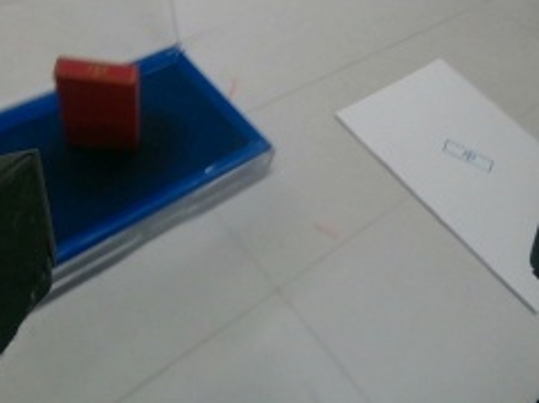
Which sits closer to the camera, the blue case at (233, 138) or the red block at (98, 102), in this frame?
The red block.
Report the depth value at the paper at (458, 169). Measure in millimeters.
281 millimetres.
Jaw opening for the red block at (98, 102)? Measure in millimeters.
34 millimetres.
